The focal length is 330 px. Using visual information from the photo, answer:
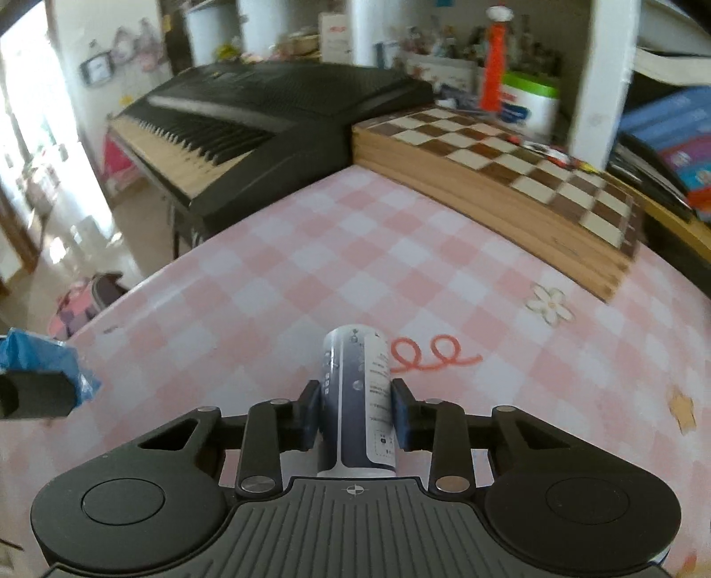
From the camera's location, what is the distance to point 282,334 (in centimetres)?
20.0

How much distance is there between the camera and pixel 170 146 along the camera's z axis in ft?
1.334

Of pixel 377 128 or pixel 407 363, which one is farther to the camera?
pixel 377 128

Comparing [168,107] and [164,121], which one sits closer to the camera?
[164,121]

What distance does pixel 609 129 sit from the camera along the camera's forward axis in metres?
0.229

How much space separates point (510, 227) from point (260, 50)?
32.51 inches

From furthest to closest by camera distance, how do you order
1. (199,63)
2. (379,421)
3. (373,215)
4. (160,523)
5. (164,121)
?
(199,63)
(164,121)
(373,215)
(379,421)
(160,523)

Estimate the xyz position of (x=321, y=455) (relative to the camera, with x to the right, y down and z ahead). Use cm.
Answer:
(-1.3, 5.2, 10.8)

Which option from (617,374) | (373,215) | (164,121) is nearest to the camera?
(617,374)

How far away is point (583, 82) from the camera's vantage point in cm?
22.6

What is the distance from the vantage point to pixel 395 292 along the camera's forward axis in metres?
0.219

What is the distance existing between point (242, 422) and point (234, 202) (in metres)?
0.248

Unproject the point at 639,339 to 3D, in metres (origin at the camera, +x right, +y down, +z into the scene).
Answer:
(0.215, 0.025, 0.185)

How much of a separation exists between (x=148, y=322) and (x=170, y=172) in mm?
243

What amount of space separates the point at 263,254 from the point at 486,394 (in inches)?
7.38

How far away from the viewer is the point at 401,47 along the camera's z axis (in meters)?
0.484

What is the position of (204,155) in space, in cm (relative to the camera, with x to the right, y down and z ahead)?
(-19.4, -19.2, 35.7)

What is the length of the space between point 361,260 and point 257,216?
0.114 m

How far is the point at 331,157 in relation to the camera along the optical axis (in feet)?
1.067

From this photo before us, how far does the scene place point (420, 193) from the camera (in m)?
0.296

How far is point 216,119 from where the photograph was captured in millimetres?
434

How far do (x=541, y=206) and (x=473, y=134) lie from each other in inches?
5.09

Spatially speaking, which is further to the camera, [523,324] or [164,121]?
[164,121]
